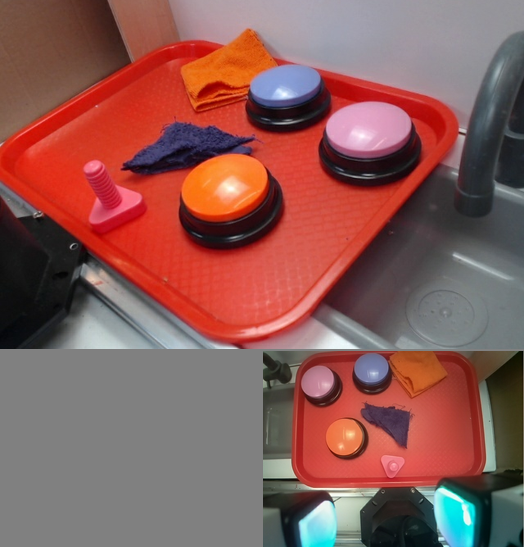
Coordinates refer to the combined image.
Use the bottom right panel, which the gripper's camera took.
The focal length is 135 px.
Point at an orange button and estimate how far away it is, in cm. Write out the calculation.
Location: (345, 436)
Edge pixels: (334, 421), (358, 455)
Size in the image = sqrt((358 - 334)^2 + (455 - 421)^2) = 42 px
True size ≈ 7.8 cm
Depth = focal length * true size / size in the image = 135 * 7.8 / 42 = 25.1 cm
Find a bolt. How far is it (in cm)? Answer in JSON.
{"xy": [392, 466], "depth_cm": 27.0}
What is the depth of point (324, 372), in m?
0.262
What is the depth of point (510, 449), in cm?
25.8
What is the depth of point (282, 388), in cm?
29.2
